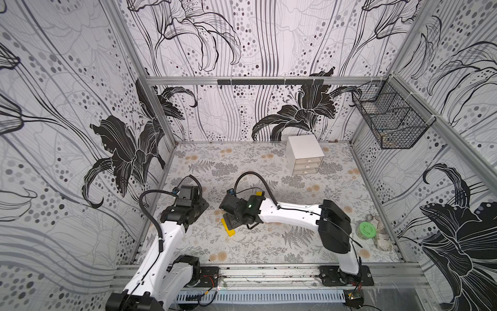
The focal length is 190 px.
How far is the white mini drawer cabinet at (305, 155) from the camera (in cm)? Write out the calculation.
Actual size ≈ 21.7 cm
Edge pixels: (304, 136), (306, 174)
Size in pixels = sqrt((306 - 304)^2 + (174 - 136)^2) = 38 px
Distance = focal length * actual size / size in pixels = 190 * 21.7 / 38 = 108.5 cm
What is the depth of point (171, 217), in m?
0.55
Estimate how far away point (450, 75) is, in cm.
65.9
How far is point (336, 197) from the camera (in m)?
0.98
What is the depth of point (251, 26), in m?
0.78
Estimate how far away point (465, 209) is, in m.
0.61
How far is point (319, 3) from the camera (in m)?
0.72
